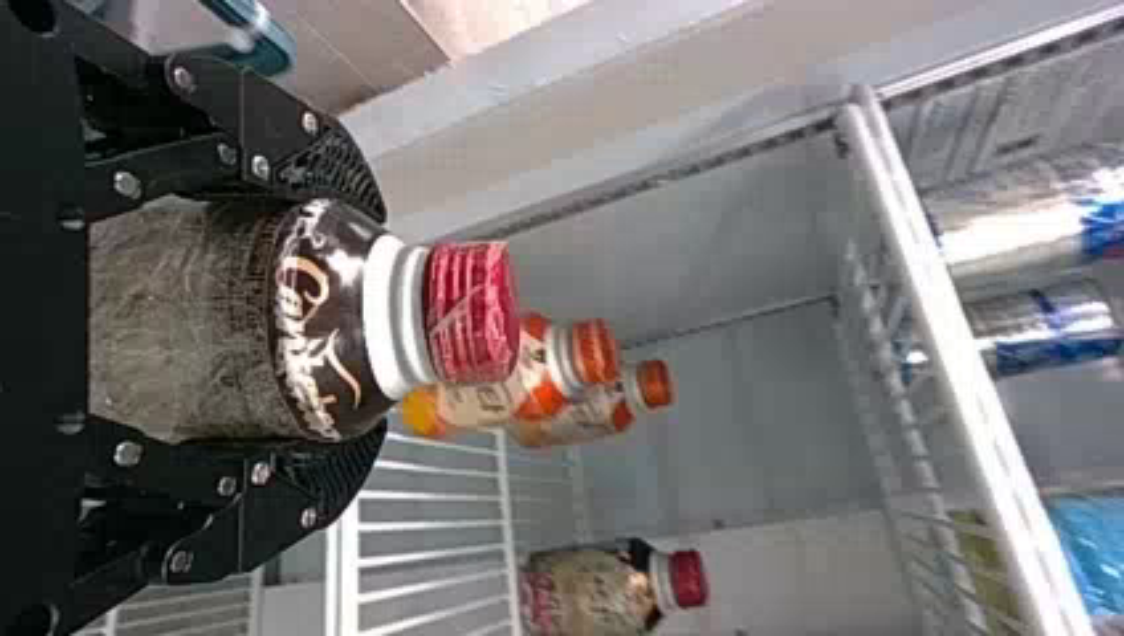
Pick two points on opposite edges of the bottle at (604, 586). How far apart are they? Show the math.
Real size: about 13.0 cm
Opposite edges: (520, 586), (706, 586)
Apparent size = 706 - 520 = 186 px
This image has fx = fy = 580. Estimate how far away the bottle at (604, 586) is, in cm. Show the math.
Depth = focal length * real size / apparent size = 580 * 13.0 / 186 = 40.5 cm
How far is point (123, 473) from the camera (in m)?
0.09
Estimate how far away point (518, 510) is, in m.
0.48
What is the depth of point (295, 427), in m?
0.13
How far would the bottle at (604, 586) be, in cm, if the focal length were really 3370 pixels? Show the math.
Depth = focal length * real size / apparent size = 3370 * 13.0 / 186 = 235.5 cm
